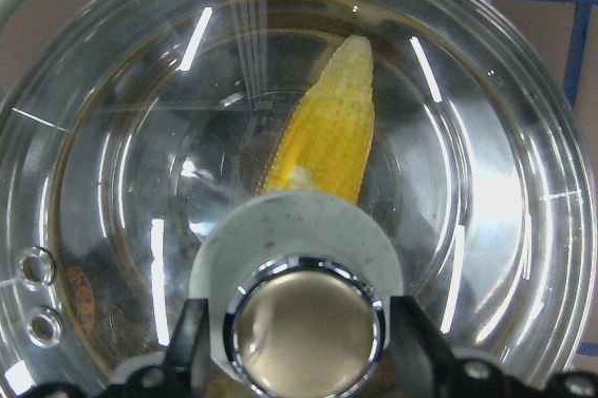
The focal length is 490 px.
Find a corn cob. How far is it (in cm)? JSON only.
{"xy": [324, 147], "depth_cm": 23.6}
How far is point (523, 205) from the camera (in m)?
0.211
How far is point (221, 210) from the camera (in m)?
0.278
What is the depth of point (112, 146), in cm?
23.6
